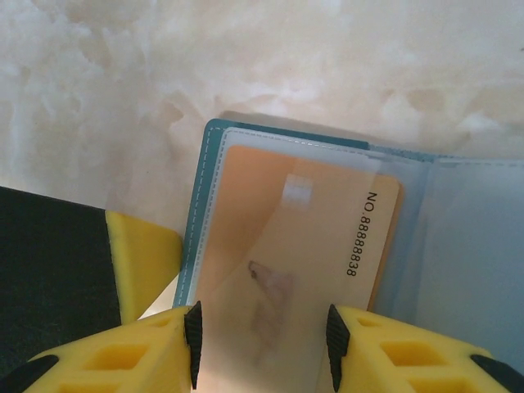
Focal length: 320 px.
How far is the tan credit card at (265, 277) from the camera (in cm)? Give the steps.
Real size ≈ 5.8 cm
Opposite edges: (202, 264), (372, 301)
Apparent size = √((372 − 202)² + (301 − 264)²) = 174 px
Distance from the camera = focal length × real size ÷ apparent size = 320 × 5.8 ÷ 174 = 10.7 cm
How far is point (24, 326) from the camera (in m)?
0.078
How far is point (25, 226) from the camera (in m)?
0.080
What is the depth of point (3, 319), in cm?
7.5
